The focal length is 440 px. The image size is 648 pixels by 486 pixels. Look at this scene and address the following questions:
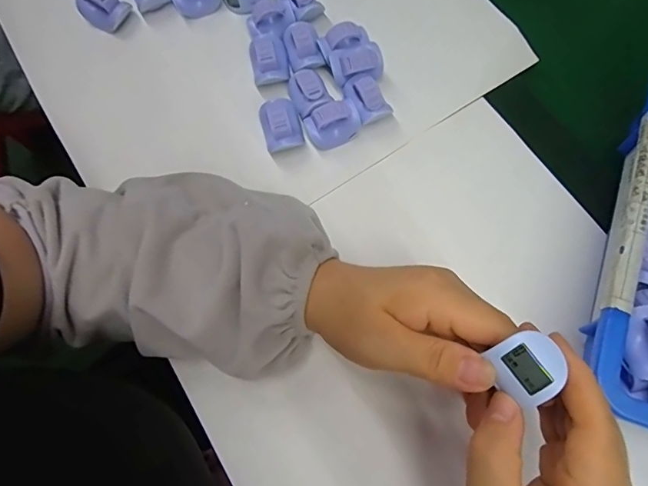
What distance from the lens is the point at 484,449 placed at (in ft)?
0.615

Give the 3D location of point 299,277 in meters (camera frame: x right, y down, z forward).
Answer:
(-0.013, 0.019, 0.252)

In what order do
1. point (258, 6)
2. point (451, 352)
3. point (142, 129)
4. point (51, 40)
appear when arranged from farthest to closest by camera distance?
point (142, 129) → point (51, 40) → point (258, 6) → point (451, 352)

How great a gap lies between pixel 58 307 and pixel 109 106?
0.305m

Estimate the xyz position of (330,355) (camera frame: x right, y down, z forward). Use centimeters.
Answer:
(0.6, 7.7, 30.5)

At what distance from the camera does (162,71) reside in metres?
0.439

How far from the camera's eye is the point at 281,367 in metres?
0.281

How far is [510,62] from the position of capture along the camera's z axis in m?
0.354

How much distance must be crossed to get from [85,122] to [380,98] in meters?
0.372

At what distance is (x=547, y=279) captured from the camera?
31.6 cm

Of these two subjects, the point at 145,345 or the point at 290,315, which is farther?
the point at 145,345

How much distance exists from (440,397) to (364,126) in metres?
0.209

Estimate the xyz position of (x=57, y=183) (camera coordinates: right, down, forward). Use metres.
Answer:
(-0.166, -0.038, 0.291)

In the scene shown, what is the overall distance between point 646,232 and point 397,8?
0.918 ft

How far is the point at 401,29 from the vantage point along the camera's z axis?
15.17 inches

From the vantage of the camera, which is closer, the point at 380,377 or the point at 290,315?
the point at 290,315

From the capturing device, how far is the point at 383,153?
1.132 feet

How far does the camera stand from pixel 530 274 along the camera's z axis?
319 millimetres

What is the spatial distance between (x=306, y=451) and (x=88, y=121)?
43.8 centimetres

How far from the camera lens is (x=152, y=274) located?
0.852 feet

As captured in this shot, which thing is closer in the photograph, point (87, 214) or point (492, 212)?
point (87, 214)

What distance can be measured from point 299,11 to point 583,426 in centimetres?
35.2

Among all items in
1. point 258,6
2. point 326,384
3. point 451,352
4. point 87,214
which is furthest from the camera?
point 258,6
